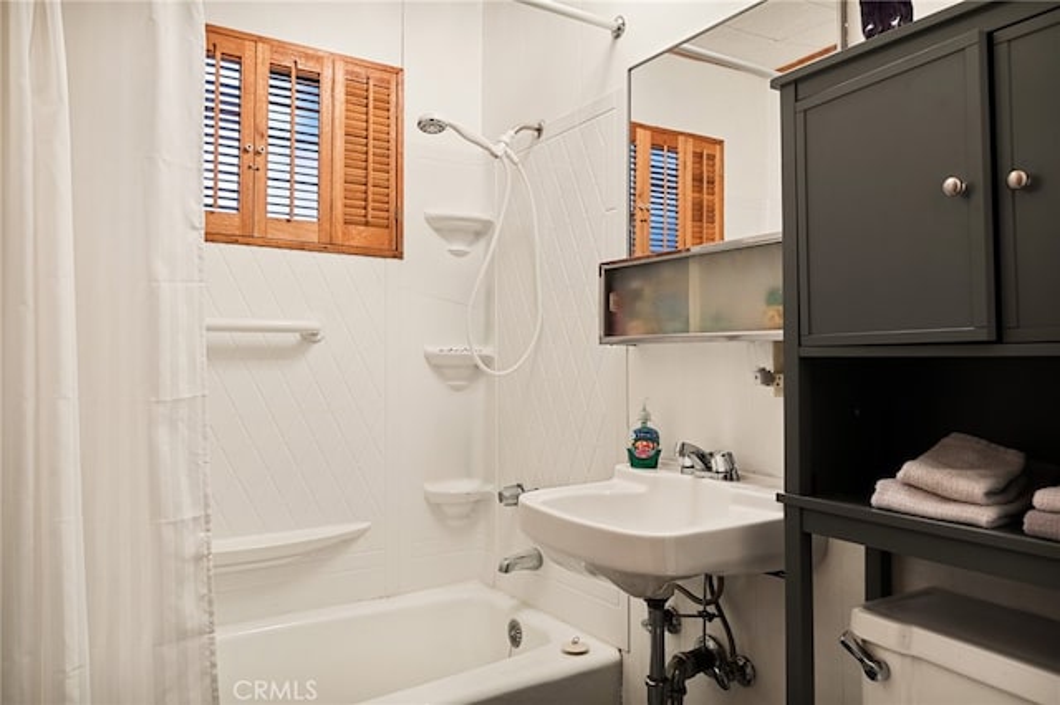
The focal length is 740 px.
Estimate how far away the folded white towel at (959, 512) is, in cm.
108.1
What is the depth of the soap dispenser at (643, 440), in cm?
194.7
